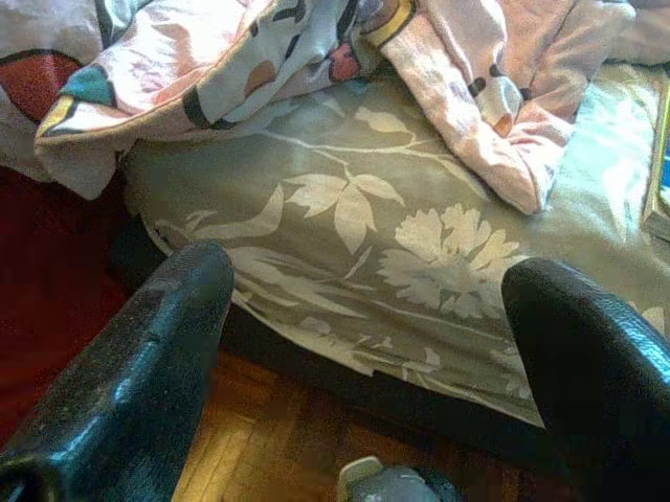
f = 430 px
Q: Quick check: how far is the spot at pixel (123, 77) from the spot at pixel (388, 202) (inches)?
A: 8.1
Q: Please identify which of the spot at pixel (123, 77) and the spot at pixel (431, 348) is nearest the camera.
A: spot at pixel (123, 77)
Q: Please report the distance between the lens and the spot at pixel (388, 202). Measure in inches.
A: 12.4
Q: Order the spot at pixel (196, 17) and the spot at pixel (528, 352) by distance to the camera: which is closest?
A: spot at pixel (528, 352)
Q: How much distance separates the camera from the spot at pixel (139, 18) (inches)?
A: 12.6
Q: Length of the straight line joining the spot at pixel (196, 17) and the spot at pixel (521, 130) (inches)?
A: 10.8
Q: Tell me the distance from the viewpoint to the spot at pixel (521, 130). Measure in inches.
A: 12.6
